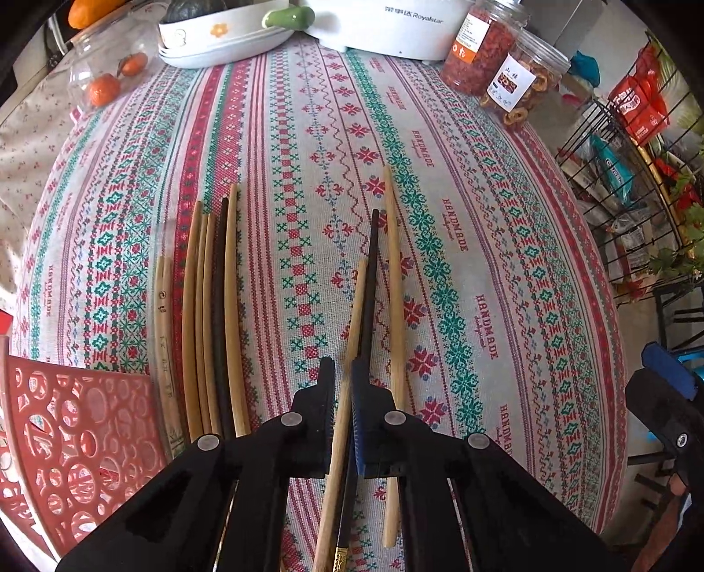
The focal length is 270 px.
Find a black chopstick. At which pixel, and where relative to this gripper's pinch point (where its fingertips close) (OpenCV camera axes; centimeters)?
[371, 268], offset (1.6, -5.1, 2.0)

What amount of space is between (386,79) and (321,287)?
0.24 m

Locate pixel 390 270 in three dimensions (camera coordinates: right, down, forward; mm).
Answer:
(26, -15, 150)

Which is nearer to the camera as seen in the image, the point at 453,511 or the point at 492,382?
the point at 453,511

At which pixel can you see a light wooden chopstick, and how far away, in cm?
(352, 330), 13.9 cm

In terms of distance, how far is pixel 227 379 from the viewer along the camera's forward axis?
0.12m

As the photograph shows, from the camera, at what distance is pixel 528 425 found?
13.5 cm

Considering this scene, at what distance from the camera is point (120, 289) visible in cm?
12.8

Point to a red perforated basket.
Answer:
(75, 440)

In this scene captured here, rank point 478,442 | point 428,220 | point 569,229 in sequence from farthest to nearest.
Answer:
1. point 569,229
2. point 428,220
3. point 478,442

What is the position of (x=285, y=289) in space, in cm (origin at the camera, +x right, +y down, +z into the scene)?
(-3.2, -0.4, 14.3)

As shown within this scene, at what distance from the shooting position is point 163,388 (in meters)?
0.12

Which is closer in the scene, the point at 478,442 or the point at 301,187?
the point at 478,442

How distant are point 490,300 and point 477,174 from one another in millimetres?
109

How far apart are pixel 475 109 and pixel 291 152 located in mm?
217

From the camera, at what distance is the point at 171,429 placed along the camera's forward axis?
0.11 metres

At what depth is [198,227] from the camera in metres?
0.14

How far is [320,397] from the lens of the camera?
93 millimetres

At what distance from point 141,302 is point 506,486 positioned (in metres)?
0.19

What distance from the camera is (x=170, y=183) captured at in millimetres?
149
